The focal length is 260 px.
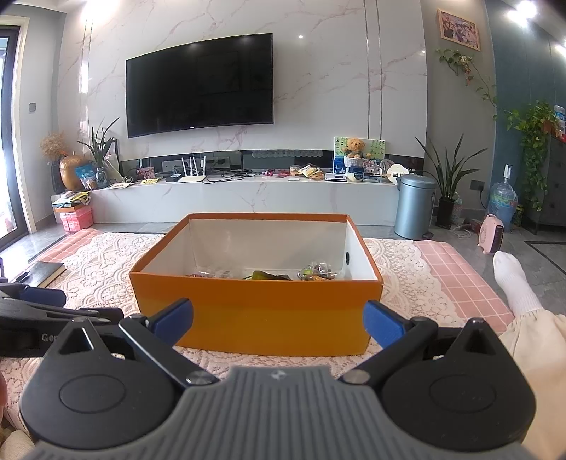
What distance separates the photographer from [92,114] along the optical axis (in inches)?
70.30

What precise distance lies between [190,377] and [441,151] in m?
2.324

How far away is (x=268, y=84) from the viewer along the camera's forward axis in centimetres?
161.5

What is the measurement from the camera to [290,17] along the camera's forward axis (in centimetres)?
144.7

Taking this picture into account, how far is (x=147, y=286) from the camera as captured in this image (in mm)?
283

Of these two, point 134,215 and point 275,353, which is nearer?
point 275,353

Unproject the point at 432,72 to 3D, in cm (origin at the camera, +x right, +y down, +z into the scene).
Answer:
(121.0, -132.3, 153.1)

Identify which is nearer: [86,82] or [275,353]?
[275,353]

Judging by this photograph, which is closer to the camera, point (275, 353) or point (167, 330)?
point (167, 330)

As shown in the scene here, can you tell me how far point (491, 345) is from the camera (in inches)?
2.45

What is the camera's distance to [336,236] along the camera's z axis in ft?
1.543

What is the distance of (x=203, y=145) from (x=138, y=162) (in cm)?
64.0

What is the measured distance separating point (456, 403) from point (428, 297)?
445 mm

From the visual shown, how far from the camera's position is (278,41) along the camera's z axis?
1539 millimetres

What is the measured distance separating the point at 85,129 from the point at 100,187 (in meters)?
0.665

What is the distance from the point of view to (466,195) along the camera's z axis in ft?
6.305

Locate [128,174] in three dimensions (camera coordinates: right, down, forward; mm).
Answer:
(-1349, -575, 2038)

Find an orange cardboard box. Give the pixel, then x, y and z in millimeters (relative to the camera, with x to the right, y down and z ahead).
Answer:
(254, 318), at (-28, 90, 289)
